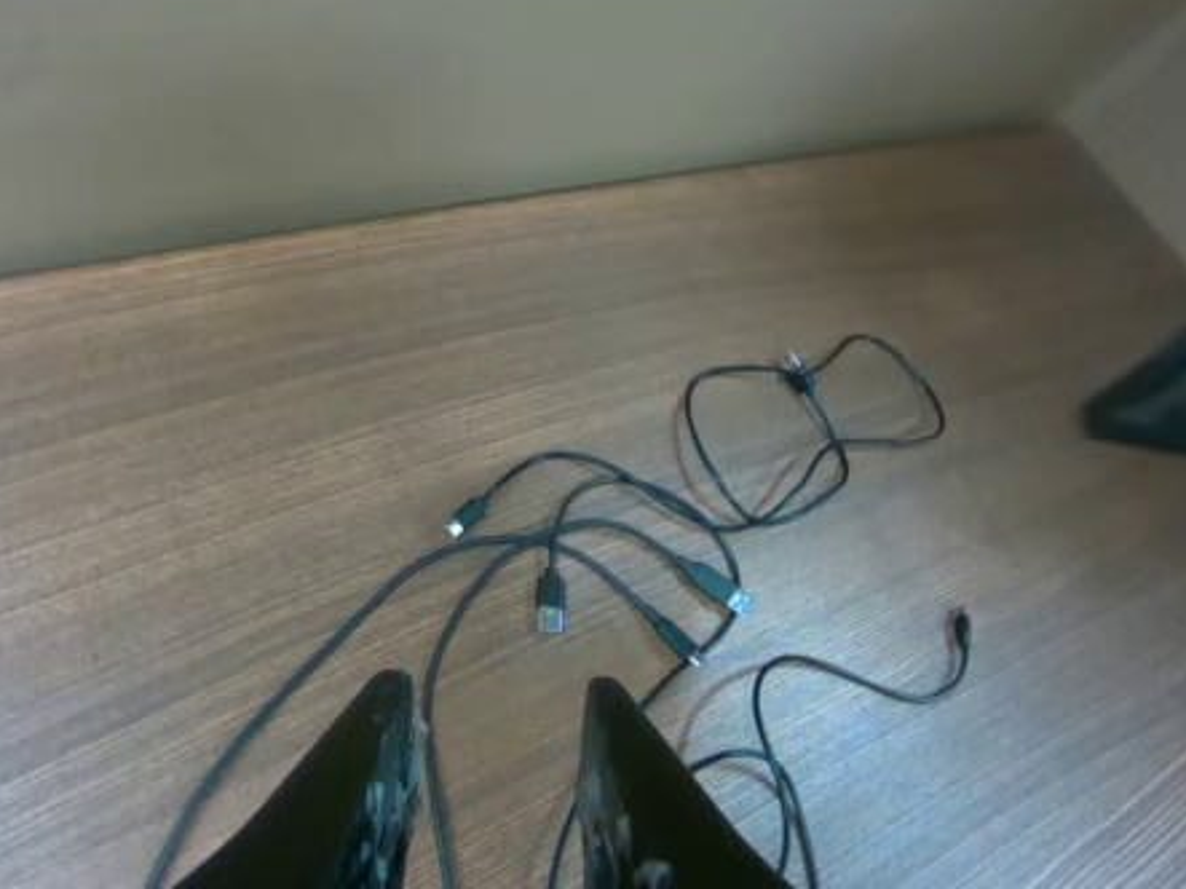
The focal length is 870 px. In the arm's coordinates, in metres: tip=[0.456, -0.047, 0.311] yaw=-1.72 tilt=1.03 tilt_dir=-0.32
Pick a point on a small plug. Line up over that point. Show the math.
Small plug: pixel (550, 585)
Going straight down, the gripper lands at: (282, 879)
Offset right in the image: about 0.119 m
Offset up in the image: about 0.142 m
Image right, in the arm's axes = (cos(yaw), sin(yaw)) = (cos(-1.72), sin(-1.72)) = (-0.149, -0.989)
Image up, in the arm's axes = (-sin(yaw), cos(yaw)) = (0.989, -0.149)
Move = offset right * image right + offset up * image up = 0.119 * (-0.149, -0.989) + 0.142 * (0.989, -0.149) = (0.123, -0.139) m
Goal = tip + move = (0.456, -0.047) + (0.123, -0.139) = (0.579, -0.186) m
Length of the move = sqrt(0.123^2 + (-0.139)^2) = 0.186 m
Lined up before the move (within 0.02 m)? 0.186 >= 0.02, so no
